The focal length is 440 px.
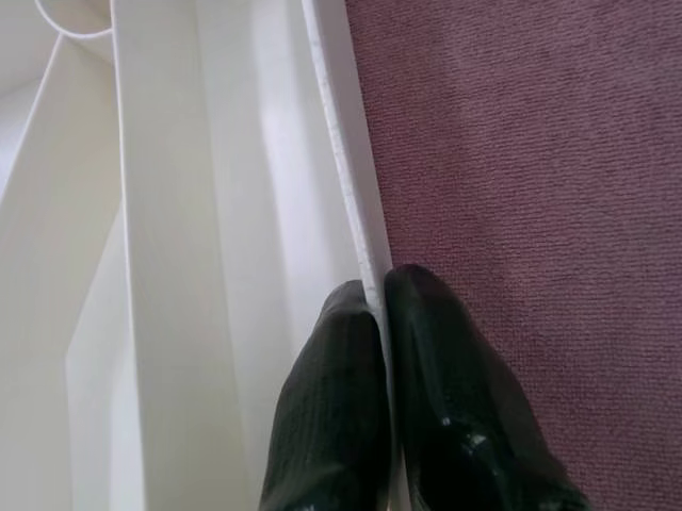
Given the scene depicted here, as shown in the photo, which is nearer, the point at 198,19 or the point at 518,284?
the point at 518,284

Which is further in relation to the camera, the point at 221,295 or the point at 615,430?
the point at 221,295

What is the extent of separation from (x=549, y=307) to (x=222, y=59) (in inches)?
5.92

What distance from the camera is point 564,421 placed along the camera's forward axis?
0.115 meters

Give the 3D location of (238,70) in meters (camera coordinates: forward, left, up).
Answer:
(0.171, 0.042, 0.072)

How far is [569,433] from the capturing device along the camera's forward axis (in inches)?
4.48

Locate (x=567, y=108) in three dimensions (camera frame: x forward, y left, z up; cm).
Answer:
(12.7, -6.5, 4.3)

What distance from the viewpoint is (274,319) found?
0.484 ft

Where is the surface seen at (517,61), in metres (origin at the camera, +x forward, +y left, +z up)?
(0.134, -0.053, 0.060)

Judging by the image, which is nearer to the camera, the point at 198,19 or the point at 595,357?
the point at 595,357

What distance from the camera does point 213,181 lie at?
16.6 cm

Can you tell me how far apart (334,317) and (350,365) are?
0.034 ft

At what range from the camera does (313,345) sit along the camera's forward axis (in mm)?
69

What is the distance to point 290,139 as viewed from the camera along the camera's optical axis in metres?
0.158

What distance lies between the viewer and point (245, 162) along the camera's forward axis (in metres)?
0.163

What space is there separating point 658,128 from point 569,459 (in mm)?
92

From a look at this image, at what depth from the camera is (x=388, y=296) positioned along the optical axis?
0.263 ft

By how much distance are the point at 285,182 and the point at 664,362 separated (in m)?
0.124

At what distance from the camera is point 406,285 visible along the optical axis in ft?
0.256

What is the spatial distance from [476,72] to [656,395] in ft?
0.344

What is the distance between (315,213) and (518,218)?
0.210 feet
